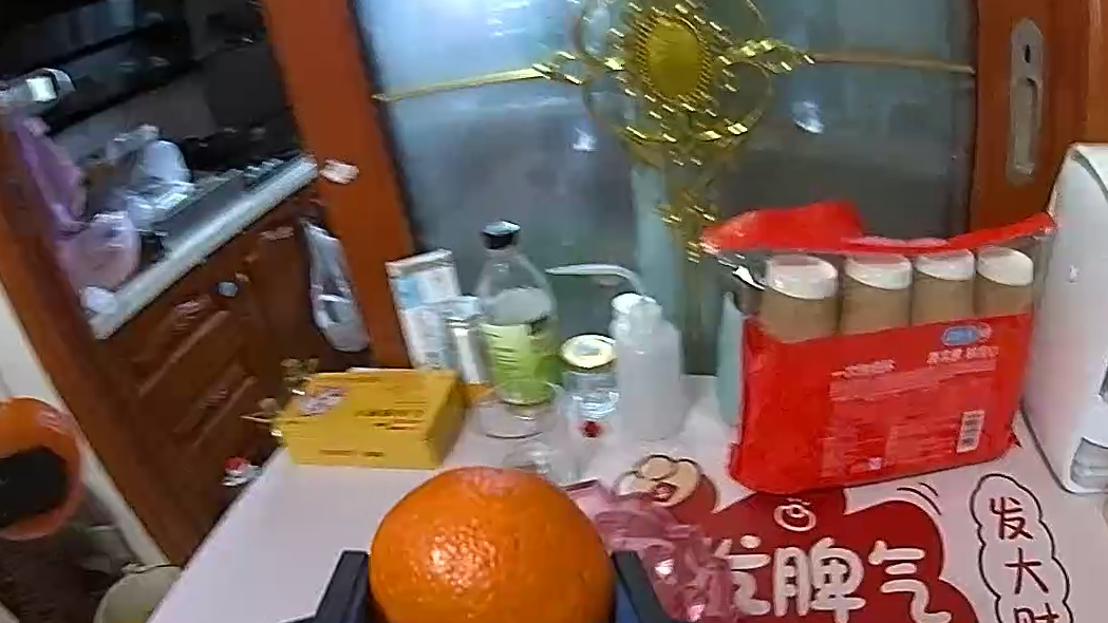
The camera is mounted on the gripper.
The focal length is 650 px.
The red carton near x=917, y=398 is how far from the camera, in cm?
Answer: Roughly 43.2 cm from the viewpoint.
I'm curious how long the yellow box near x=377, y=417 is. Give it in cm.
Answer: Around 19.9 cm, longest side.
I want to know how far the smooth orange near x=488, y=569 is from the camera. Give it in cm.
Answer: I'd estimate 10.9 cm.
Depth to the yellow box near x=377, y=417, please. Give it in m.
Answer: I'd estimate 0.636 m.
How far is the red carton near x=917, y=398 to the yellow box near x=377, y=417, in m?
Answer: 0.495 m or so.
